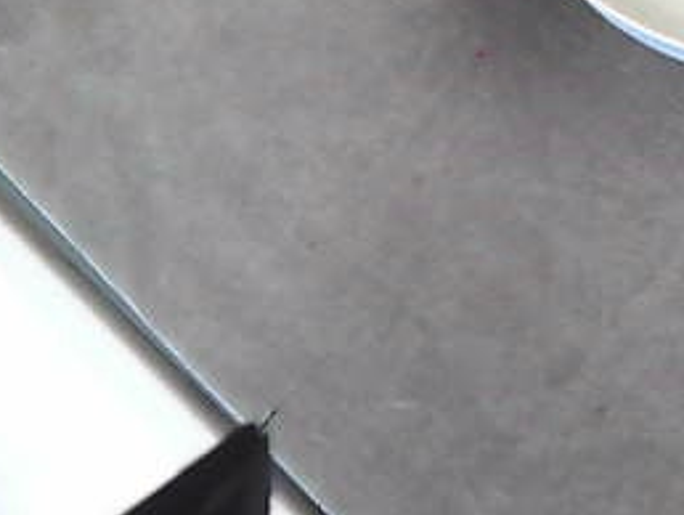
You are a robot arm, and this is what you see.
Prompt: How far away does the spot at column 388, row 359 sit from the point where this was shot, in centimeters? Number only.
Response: 38.6

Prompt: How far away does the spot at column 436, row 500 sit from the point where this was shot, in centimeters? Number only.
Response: 36.8

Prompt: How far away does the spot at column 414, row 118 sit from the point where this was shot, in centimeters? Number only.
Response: 40.2

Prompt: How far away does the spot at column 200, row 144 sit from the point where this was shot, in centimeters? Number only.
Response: 44.2

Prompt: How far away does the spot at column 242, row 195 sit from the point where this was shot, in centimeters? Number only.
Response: 42.8

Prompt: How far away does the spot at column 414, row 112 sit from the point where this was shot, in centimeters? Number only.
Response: 40.2

